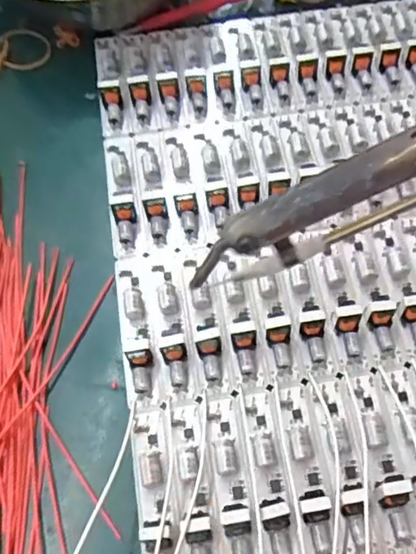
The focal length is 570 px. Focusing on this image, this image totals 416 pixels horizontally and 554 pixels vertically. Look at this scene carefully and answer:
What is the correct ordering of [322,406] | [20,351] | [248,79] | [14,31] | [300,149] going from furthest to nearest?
[14,31], [248,79], [300,149], [20,351], [322,406]

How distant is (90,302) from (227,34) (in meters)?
0.19

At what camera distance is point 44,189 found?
304 millimetres

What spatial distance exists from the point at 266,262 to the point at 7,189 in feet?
0.54

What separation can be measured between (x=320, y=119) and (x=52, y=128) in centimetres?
14.2

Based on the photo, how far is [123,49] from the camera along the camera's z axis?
355 millimetres

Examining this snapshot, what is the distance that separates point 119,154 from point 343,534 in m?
0.21

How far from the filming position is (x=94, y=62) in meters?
0.35

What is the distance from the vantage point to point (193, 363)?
0.25m

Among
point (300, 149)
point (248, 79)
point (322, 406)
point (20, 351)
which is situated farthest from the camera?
point (248, 79)

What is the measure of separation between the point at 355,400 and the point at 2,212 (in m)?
0.19

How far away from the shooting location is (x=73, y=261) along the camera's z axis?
0.28 m

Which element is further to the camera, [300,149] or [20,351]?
[300,149]

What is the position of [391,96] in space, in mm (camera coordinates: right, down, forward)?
(100, -94, 318)

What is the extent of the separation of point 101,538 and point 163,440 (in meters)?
0.04

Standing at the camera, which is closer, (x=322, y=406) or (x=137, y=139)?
(x=322, y=406)

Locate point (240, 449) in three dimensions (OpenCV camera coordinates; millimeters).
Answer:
(13, 70, 222)

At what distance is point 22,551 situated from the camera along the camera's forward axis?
210 mm

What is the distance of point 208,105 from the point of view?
0.32 metres

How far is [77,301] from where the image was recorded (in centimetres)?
26.7

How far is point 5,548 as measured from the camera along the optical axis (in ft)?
0.69

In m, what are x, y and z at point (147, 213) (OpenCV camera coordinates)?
(-0.028, -0.028, 0.282)
